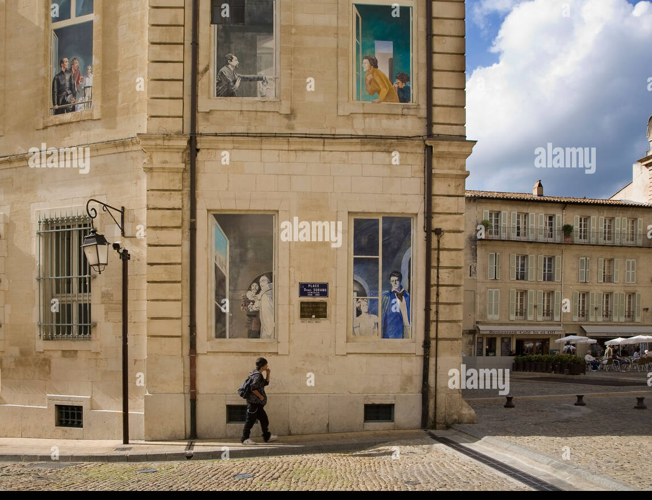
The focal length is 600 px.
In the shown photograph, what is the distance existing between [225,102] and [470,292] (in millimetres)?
36628

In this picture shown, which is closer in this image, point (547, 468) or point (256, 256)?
point (547, 468)

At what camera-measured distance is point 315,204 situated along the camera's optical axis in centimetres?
1178

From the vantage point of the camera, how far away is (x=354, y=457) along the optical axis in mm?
9227

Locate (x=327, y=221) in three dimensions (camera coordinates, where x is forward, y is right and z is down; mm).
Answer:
(11771, 37, -563)

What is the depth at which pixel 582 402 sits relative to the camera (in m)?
15.0

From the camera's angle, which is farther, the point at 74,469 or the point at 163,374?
the point at 163,374

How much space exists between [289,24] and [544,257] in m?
39.9

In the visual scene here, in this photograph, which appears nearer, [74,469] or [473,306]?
[74,469]

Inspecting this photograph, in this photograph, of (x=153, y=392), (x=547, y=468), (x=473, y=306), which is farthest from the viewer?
(x=473, y=306)

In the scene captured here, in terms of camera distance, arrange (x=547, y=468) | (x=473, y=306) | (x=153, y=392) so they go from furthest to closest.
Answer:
(x=473, y=306), (x=153, y=392), (x=547, y=468)

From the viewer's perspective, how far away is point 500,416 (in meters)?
12.8

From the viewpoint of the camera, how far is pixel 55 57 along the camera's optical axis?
13.4 m

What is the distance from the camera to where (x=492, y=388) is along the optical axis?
67.1 feet

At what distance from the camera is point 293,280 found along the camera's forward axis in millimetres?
11645

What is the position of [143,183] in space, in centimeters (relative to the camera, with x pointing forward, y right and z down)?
(1195, -364, -132)

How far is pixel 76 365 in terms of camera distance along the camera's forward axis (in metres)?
12.5

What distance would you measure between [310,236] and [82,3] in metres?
7.37

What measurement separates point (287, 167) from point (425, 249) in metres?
3.14

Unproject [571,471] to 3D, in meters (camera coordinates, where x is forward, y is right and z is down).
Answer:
(7.85, 3.18, 2.87)

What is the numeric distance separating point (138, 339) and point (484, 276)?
37.6m

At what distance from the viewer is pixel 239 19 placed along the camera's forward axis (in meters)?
12.1

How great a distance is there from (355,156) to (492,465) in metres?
6.17
